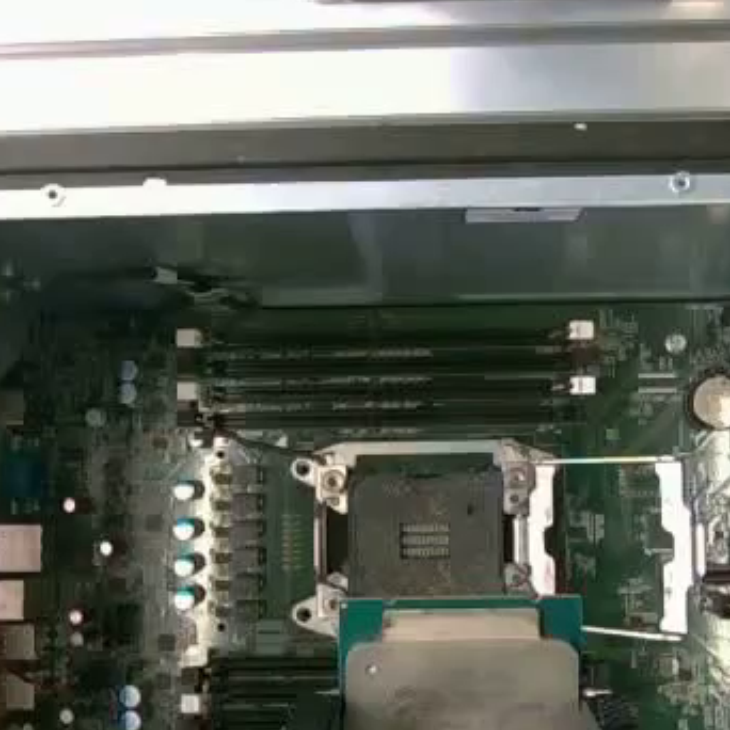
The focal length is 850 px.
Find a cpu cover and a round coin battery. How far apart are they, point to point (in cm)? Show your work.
Cpu cover: pixel (673, 547), depth ≈ 32.4 cm
Round coin battery: pixel (716, 398), depth ≈ 32.3 cm
Gap in the image plane ≈ 5.9 cm
Depth gap = 32.4 - 32.3 = 0.1 cm
Total distance = √(gap in the image plane² + depth gap²) = √(5.9² + 0.1²) = 5.9 cm
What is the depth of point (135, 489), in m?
0.329
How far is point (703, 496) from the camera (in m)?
0.325
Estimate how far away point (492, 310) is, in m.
0.330
